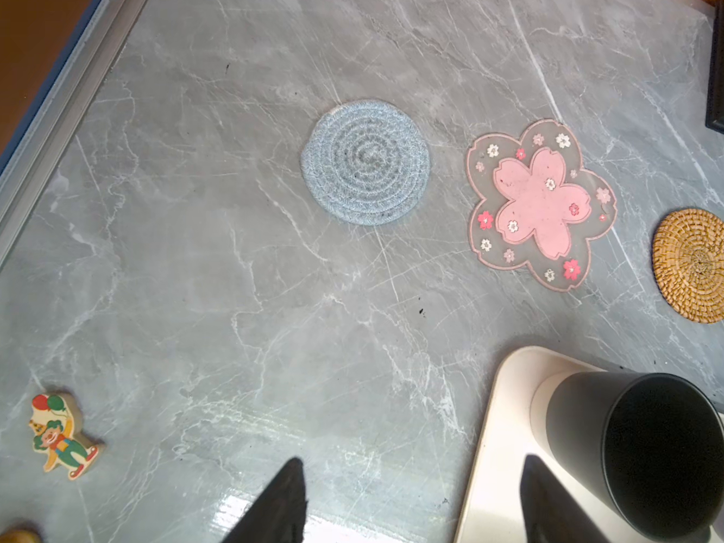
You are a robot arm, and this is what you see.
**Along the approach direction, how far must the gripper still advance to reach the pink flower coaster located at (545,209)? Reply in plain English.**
Projected onto the approach axis, the distance from the fingertips to the pink flower coaster located at (545,209) comes to 10.4 inches.

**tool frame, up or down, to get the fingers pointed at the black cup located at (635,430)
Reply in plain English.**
For pointing at the black cup located at (635,430), the required vertical shift in the tool frame is down.

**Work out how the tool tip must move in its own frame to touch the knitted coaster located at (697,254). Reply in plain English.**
The TCP reaches the knitted coaster located at (697,254) after a tool-frame translation of 11.2 inches right, 2.4 inches down and 10.4 inches forward.

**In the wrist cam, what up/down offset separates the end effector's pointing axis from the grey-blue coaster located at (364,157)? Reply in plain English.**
The end-effector-frame vertical offset from the gripper line to the grey-blue coaster located at (364,157) comes out to 1.1 inches up.

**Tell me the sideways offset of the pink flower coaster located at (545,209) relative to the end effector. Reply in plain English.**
The horizontal offset in the image from the tool tip to the pink flower coaster located at (545,209) is 4.9 inches right.

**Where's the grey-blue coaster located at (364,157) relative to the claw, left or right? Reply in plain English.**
The grey-blue coaster located at (364,157) is positioned to the gripper's left.

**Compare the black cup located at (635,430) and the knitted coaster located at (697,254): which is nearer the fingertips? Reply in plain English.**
In the comparison of the black cup located at (635,430) and the knitted coaster located at (697,254), the gripper's nearest is the black cup.

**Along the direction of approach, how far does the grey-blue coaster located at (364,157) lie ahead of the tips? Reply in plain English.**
Counting only the direction the gripper points, the grey-blue coaster located at (364,157) is ahead of the jaw tips by 10.2 inches.

